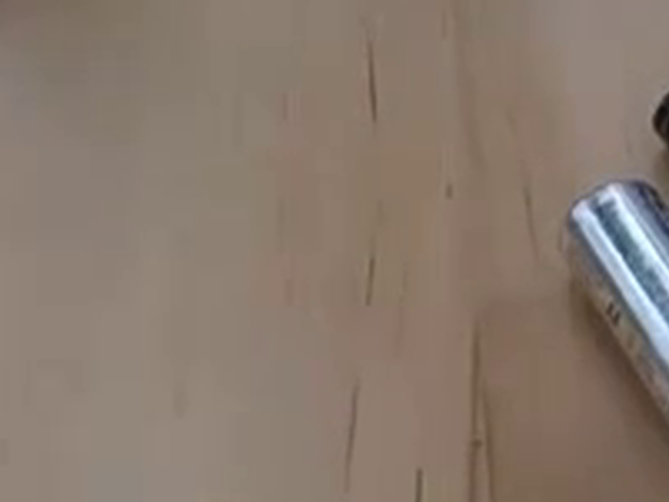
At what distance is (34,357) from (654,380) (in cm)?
8.9

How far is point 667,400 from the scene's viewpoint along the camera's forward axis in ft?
0.40

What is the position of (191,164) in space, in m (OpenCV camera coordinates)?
(-0.024, -0.014, 0.179)

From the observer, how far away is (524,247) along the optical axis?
151 millimetres

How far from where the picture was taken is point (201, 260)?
0.16 m

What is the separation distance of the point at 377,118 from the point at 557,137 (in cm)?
2.9

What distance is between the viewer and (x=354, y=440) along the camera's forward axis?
5.36 inches

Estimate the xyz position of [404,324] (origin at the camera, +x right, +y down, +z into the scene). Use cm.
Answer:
(0.9, 1.0, 14.7)

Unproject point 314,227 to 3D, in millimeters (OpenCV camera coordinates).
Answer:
(-3, -3, 163)

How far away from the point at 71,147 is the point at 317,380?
72mm

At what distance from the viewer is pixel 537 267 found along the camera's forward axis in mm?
148

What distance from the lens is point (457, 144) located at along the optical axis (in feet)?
0.55

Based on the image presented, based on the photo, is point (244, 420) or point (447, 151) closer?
point (244, 420)

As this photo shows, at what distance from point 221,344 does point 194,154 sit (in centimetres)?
4.1

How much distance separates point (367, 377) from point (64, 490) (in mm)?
43

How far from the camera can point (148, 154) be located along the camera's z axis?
183 mm

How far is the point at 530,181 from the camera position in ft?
0.52

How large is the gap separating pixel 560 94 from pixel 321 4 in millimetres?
52

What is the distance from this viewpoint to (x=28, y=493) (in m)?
0.14
